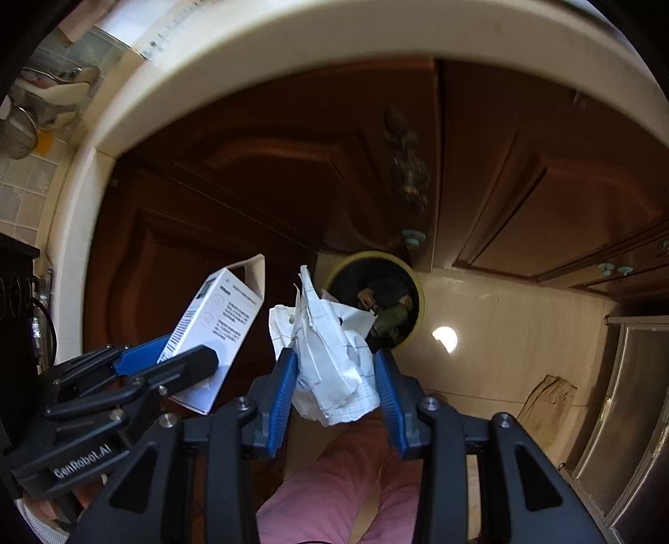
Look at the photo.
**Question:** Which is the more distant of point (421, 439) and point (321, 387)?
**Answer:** Point (321, 387).

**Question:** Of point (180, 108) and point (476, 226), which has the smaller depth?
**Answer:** Point (180, 108).

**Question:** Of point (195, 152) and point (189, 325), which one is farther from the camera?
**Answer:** Point (195, 152).

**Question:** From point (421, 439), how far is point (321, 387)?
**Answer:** 1.9 inches.

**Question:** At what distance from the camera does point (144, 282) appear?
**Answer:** 11.5 inches.

